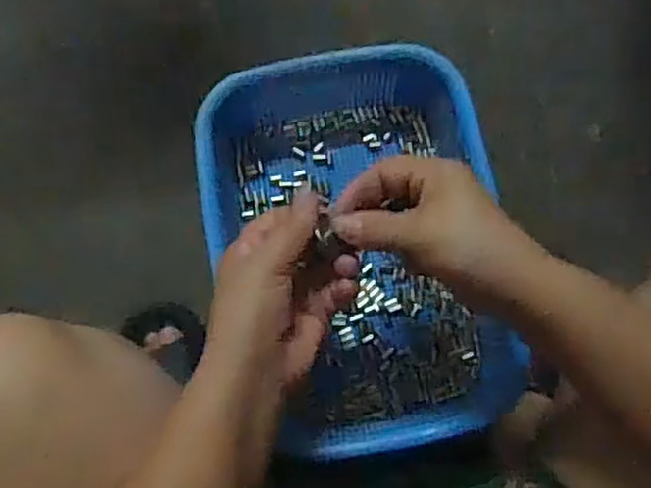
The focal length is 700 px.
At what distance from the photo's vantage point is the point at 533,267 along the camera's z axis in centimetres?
39.3

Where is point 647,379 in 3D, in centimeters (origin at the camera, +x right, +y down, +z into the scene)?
(17.9, 7.6, 38.9)

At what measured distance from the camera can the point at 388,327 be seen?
0.554 meters

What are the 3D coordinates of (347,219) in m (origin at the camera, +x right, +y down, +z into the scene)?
(0.013, -0.014, 0.421)

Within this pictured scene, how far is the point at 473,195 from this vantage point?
16.20 inches

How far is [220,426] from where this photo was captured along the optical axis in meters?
0.380

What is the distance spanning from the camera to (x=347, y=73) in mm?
592

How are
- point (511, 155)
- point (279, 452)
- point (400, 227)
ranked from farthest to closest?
point (511, 155) → point (279, 452) → point (400, 227)

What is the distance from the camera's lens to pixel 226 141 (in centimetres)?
57.6

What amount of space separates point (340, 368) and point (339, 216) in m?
0.163

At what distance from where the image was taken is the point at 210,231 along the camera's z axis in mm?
505

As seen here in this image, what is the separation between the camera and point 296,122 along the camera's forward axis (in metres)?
0.589

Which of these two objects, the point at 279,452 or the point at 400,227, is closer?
the point at 400,227

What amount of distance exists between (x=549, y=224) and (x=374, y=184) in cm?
59.6

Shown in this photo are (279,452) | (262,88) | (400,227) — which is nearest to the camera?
(400,227)

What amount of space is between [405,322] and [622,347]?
0.195 meters

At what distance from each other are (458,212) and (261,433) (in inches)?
6.64

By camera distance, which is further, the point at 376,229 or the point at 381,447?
the point at 381,447

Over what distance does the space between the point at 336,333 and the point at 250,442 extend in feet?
0.571

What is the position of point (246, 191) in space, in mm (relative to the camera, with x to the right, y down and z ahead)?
(-65, -43, 575)

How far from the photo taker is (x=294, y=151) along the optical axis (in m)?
0.585

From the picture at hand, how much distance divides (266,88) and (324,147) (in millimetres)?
68
